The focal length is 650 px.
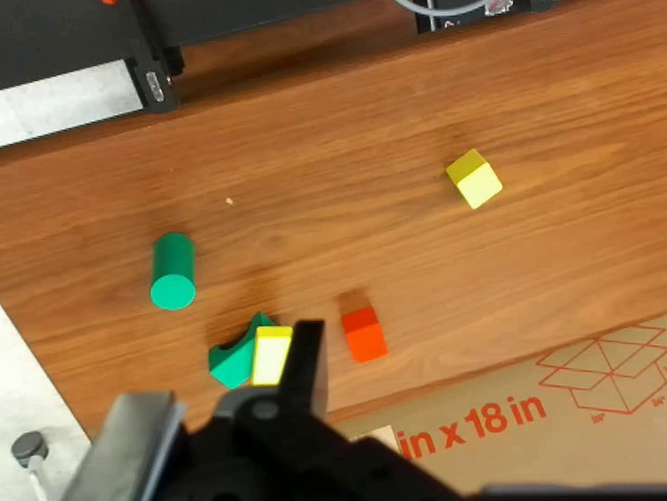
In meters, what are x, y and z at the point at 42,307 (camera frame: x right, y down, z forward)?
(-0.231, 0.046, 0.548)

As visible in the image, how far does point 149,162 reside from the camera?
495 millimetres

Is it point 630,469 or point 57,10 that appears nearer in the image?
point 57,10

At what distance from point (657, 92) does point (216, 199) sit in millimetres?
379

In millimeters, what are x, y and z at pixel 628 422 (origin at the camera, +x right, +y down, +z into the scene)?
(297, 173, 628)

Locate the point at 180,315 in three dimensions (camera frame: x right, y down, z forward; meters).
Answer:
(-0.130, 0.056, 0.577)

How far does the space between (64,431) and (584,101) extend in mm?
1412

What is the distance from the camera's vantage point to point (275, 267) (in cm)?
56.8

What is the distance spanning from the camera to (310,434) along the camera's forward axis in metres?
0.11

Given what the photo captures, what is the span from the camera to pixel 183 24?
450 millimetres

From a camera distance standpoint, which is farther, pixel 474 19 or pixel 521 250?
pixel 521 250

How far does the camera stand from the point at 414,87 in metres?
0.50

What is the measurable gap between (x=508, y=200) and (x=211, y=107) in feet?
0.87

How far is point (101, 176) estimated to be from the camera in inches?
19.47

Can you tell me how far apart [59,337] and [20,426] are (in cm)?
110.8

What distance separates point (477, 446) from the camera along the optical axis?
65.1cm

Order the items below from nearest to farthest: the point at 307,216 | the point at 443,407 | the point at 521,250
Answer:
the point at 307,216 → the point at 521,250 → the point at 443,407

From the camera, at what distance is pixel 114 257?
0.54 m

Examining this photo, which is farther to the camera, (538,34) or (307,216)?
(307,216)

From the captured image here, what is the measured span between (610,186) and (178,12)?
0.39 metres

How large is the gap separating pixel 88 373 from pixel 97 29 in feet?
0.97

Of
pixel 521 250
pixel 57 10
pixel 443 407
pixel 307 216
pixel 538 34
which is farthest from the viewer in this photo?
pixel 443 407

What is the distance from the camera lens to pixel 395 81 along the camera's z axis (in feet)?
1.61
